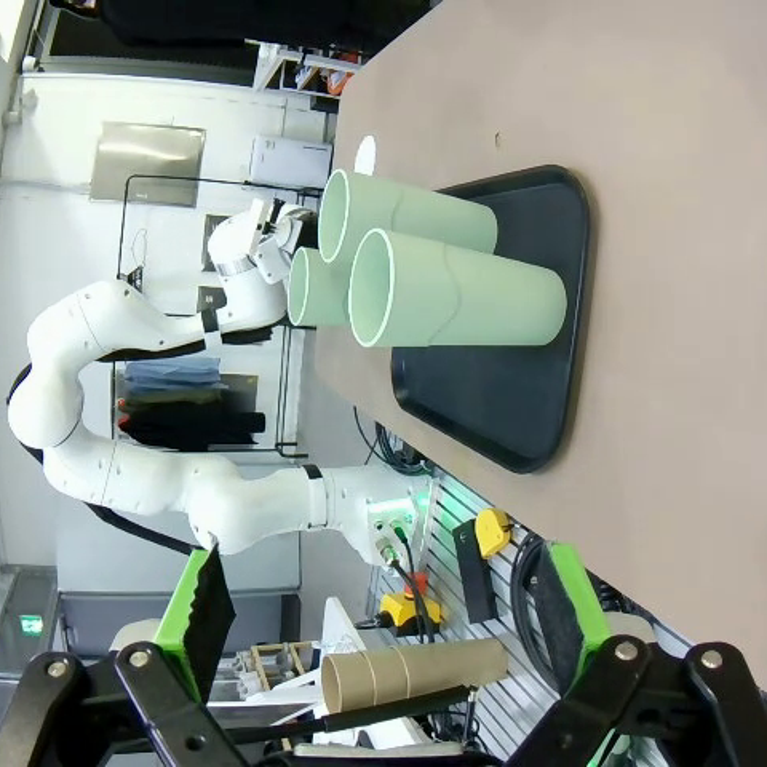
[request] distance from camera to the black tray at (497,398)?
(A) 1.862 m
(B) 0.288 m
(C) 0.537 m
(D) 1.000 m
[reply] (C)
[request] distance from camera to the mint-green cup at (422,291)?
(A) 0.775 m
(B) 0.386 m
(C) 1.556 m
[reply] (B)
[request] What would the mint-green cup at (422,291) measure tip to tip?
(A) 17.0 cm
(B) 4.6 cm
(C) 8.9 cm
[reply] (A)
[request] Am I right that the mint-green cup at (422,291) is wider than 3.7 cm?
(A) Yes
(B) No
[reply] (A)
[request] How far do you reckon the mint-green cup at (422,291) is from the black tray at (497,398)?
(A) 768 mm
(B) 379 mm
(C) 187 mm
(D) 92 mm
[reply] (C)
